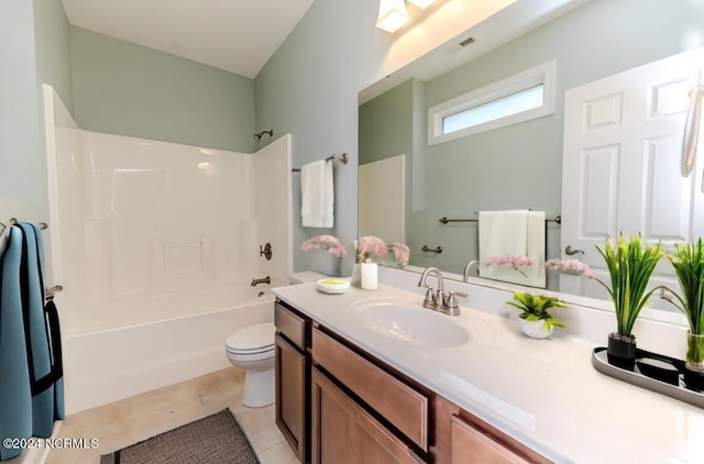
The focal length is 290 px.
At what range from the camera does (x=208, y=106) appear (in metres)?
3.05

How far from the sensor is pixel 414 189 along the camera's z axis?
1.48 m

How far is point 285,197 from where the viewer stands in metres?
2.52

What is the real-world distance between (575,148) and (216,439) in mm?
2134

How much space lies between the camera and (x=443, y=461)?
0.68m

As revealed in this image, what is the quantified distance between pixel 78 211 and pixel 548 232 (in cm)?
318

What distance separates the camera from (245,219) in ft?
10.9

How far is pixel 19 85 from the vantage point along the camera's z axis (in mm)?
1534

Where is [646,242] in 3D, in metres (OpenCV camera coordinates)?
(0.81, 0.03, 0.80)

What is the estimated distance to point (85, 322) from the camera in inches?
88.7

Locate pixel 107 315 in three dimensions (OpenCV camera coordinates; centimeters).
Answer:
(-211, 72, 250)

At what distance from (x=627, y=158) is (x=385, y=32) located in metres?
1.31

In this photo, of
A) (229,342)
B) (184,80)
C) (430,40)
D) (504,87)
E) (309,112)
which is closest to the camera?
(504,87)

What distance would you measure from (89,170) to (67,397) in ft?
5.88

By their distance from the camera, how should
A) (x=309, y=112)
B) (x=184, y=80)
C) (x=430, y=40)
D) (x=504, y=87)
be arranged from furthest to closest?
(x=184, y=80) → (x=309, y=112) → (x=430, y=40) → (x=504, y=87)

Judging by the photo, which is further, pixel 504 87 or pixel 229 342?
pixel 229 342

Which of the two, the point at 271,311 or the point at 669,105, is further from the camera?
the point at 271,311

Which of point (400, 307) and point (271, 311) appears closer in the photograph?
point (400, 307)

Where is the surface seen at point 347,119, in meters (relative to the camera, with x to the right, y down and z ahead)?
(-0.03, -0.74, 1.90)

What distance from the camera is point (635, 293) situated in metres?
0.73

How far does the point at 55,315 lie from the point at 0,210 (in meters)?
0.53

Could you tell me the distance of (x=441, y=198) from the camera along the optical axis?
134 cm

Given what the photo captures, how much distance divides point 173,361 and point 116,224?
1.38 metres
